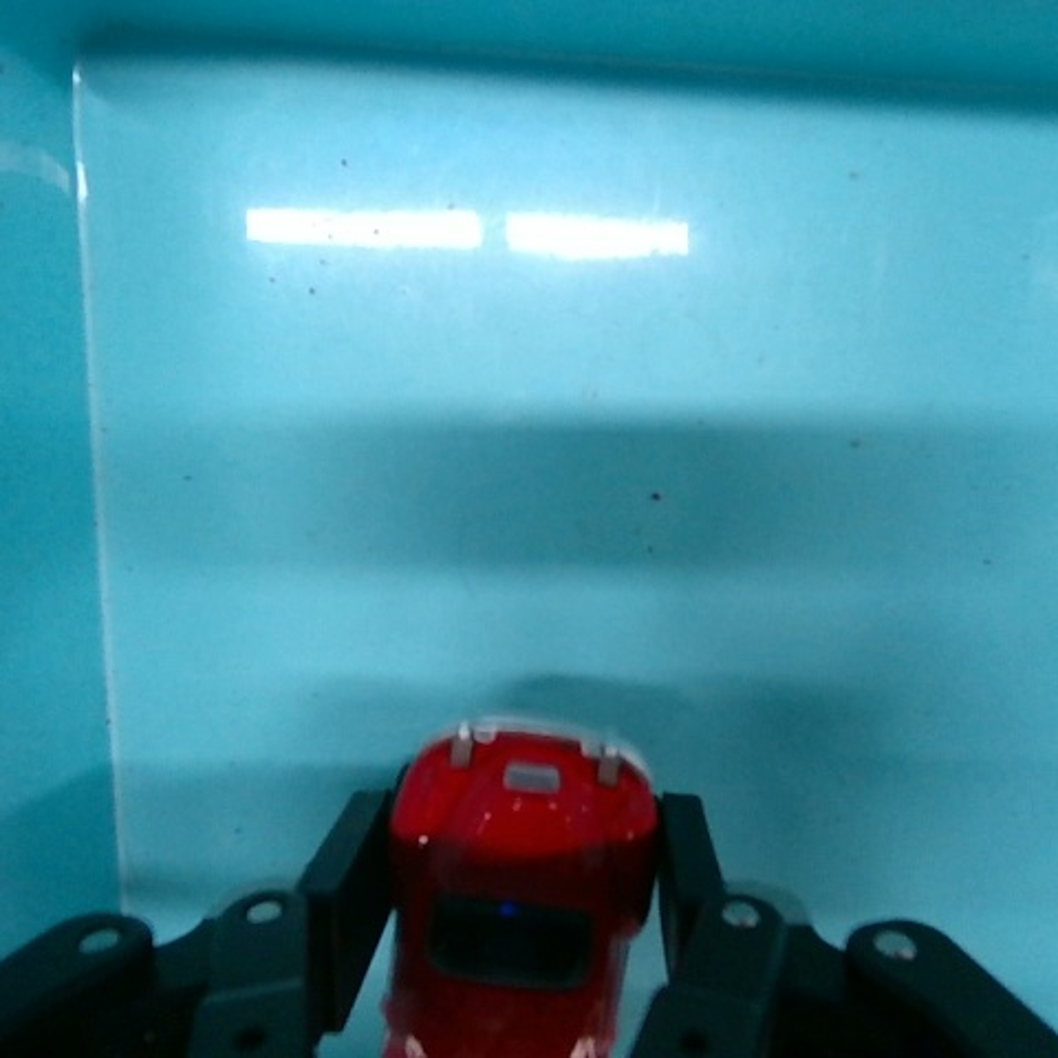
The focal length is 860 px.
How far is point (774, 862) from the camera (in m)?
0.181
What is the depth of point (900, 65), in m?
0.138
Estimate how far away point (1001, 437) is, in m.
0.164
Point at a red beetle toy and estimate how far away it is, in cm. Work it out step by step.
Pixel: (521, 889)
Endpoints: (397, 891), (650, 894)
Size in pixels = sqrt((650 - 397)^2 + (894 - 891)^2) = 253 px
Physical size: about 3.9 cm
Depth = focal length * physical size / size in pixels = 860 * 3.9 / 253 = 13.3 cm
